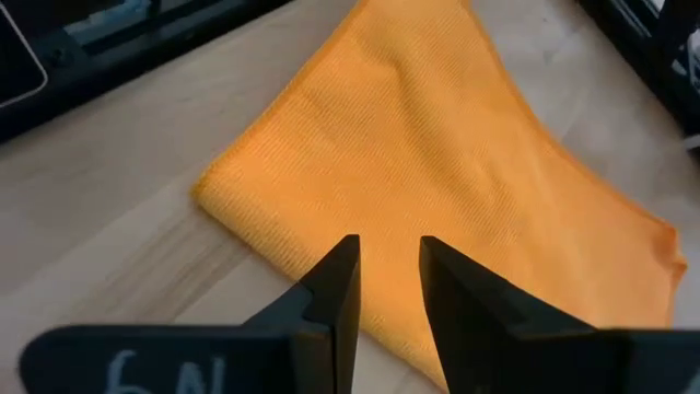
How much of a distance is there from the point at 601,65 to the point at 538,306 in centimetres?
35.7

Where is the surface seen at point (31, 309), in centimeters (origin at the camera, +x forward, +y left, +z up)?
(12.0, 11.0, -3.8)

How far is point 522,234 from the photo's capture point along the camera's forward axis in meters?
0.21

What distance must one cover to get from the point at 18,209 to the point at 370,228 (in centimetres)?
14.0

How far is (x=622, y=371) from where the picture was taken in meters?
0.04

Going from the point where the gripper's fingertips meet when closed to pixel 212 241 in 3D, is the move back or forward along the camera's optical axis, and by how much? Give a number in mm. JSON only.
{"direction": "forward", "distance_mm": 40}

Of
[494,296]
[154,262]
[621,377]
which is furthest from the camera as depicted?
[154,262]

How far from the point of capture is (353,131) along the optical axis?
0.19 m

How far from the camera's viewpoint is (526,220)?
218mm

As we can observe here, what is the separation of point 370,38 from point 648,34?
0.31 meters

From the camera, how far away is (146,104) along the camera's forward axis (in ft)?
0.50

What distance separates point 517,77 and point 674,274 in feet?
0.65

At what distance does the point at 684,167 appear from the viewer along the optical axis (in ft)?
1.08

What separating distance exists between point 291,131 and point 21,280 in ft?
0.38

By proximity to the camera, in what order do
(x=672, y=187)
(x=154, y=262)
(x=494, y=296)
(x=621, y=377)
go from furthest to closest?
(x=672, y=187) > (x=154, y=262) > (x=494, y=296) > (x=621, y=377)

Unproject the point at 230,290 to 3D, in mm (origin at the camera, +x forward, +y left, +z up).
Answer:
(147, 51, -38)

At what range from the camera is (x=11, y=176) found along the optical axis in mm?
127

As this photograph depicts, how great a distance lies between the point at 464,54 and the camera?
224mm

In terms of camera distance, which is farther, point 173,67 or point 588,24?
point 588,24

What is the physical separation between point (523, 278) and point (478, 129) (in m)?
0.09

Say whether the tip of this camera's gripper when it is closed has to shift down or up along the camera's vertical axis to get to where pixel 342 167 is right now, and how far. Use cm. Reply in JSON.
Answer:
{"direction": "up", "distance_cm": 3.4}

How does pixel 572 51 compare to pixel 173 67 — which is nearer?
pixel 173 67

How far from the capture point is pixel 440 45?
217 mm

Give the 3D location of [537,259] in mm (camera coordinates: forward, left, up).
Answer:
(218, -113, -38)

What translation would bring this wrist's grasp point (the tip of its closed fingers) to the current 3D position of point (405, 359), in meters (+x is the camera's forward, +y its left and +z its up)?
(0.059, -0.014, -0.058)

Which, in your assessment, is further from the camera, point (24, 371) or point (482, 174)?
point (482, 174)

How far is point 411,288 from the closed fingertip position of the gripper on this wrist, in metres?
0.08
